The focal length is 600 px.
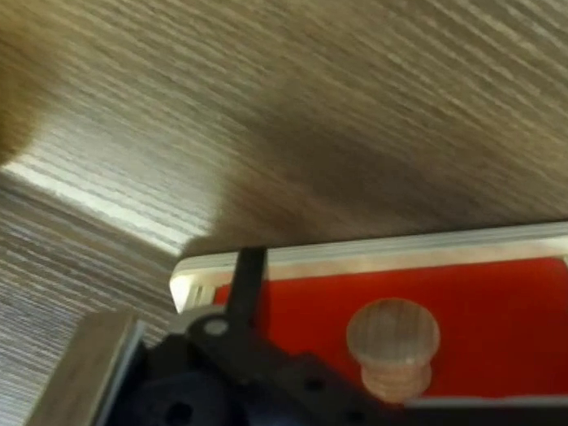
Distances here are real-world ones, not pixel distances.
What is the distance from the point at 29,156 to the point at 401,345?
133 mm

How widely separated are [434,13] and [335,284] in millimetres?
87

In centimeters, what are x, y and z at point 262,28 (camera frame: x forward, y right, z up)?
(17.1, -0.6, 5.3)

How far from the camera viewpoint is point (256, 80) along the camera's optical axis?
0.18 m

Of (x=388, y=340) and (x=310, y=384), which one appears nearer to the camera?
(x=310, y=384)

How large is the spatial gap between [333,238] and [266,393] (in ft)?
0.38

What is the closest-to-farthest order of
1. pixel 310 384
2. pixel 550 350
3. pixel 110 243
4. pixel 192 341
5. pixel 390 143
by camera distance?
1. pixel 310 384
2. pixel 192 341
3. pixel 550 350
4. pixel 390 143
5. pixel 110 243

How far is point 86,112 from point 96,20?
30mm

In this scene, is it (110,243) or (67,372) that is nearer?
(67,372)

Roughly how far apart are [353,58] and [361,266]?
6.6 cm

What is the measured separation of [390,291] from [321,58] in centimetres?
7.4

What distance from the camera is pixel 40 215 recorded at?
0.21m

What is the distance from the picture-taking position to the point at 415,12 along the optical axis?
164 millimetres

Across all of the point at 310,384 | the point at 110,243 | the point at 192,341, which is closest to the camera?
the point at 310,384

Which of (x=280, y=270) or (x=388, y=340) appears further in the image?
(x=280, y=270)

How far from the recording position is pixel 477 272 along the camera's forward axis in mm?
185

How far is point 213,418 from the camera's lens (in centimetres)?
11.3

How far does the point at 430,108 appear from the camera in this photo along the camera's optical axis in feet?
0.59

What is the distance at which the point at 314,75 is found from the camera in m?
0.18

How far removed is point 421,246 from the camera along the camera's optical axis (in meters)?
0.20

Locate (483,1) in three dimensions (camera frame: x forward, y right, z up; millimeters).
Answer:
(160, 55, 58)

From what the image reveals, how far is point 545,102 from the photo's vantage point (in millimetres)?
174

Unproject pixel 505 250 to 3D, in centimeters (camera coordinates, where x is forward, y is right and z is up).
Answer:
(18.8, 7.1, -1.2)
